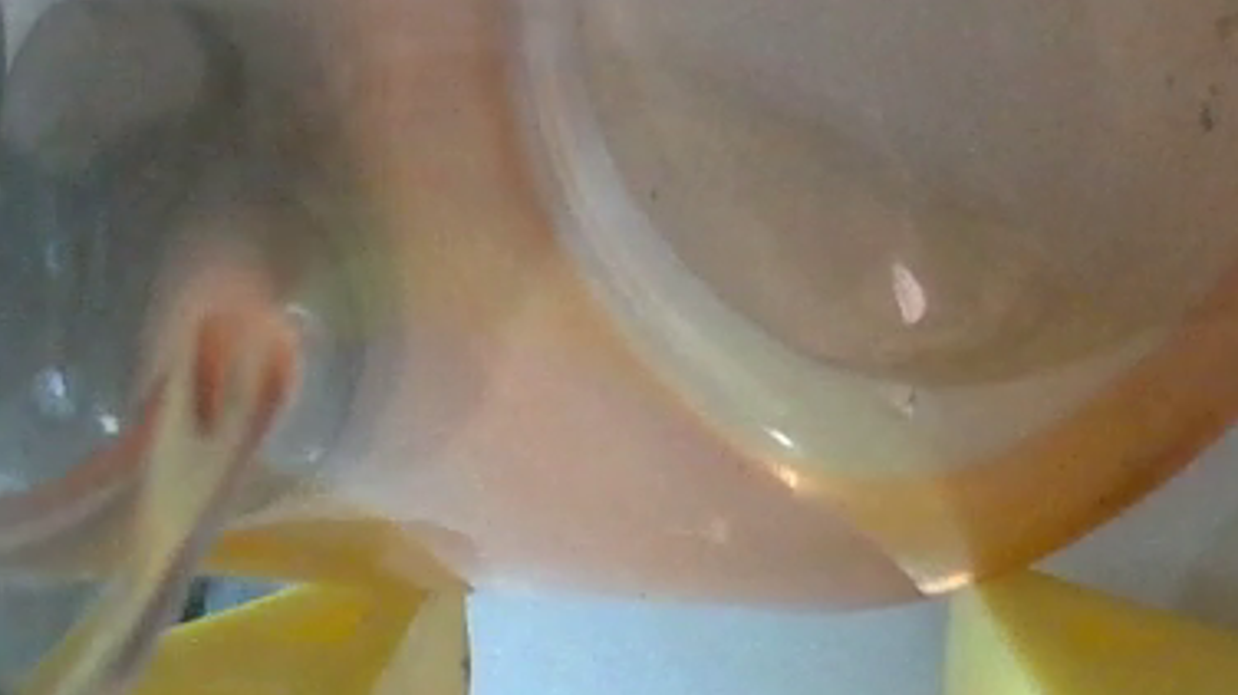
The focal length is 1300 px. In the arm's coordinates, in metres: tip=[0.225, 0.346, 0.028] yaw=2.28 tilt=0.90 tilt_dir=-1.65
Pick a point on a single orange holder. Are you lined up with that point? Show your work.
Single orange holder: pixel (963, 1)
Going straight down, the gripper lands at: (845, 589)
Gap right in the picture ≈ 0.013 m
Gap up in the picture ≈ 0.047 m
Picture right, in the arm's axes = (cos(yaw), sin(yaw)) = (cos(2.28), sin(2.28)) = (-0.651, 0.759)
Picture up, in the arm's axes = (-sin(yaw), cos(yaw)) = (-0.759, -0.651)
Move = gap right × picture right + gap up × picture up = 0.013 × (-0.651, 0.759) + 0.047 × (-0.759, -0.651) = (-0.044, -0.021) m
Goal = tip + move = (0.225, 0.346) + (-0.044, -0.021) = (0.181, 0.325) m
Distance to move = √((-0.044)² + (-0.021)²) = 0.049 m
Lined up (within 0.02 m)? 0.049 ≥ 0.02, so no
